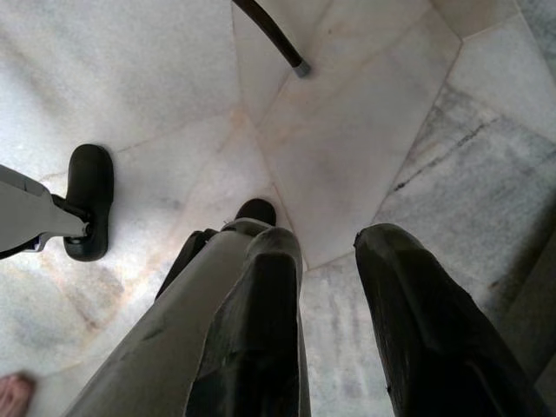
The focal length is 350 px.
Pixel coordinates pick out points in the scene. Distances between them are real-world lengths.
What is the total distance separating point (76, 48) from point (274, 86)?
32.8 cm

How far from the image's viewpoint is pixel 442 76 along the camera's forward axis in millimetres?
610

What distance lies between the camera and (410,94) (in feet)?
2.000

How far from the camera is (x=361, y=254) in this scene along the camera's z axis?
0.308 ft

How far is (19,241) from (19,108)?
11.66 inches

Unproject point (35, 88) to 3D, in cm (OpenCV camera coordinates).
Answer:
(-39.7, -19.1, 57.1)

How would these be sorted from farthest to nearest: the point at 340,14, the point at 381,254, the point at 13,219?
the point at 340,14
the point at 13,219
the point at 381,254

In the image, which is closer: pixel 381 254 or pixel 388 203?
pixel 381 254

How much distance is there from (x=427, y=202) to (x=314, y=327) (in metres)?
0.305

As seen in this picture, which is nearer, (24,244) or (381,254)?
(381,254)

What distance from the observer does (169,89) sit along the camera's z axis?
58.3cm

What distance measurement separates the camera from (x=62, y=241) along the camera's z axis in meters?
0.618

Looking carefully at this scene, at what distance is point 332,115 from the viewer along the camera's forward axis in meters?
0.605

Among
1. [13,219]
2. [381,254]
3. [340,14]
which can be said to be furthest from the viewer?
[340,14]

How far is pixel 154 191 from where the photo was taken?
2.006 feet

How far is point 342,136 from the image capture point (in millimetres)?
609

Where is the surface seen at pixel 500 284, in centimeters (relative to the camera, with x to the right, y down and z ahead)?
(41.4, 14.8, 64.5)

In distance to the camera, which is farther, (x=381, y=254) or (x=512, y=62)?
(x=512, y=62)

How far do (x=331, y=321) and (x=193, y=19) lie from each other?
574mm

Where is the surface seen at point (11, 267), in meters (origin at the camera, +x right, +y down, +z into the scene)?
(-0.470, 0.111, 0.616)

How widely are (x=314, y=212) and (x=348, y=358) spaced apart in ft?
0.918

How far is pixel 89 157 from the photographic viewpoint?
0.590 meters

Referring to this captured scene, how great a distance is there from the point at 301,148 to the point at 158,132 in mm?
245
